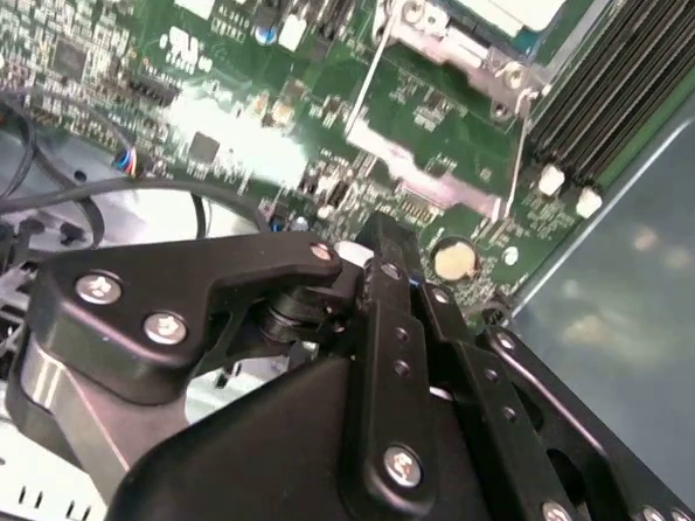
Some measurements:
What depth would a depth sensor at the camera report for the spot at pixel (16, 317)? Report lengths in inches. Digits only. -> 7
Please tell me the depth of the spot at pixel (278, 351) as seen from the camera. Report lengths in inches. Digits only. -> 4
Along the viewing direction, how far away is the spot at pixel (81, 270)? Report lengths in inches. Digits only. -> 3
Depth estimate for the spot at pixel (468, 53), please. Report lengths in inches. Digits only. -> 7
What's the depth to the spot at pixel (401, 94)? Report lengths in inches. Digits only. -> 7
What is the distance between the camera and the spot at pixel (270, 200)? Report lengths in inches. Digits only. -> 8
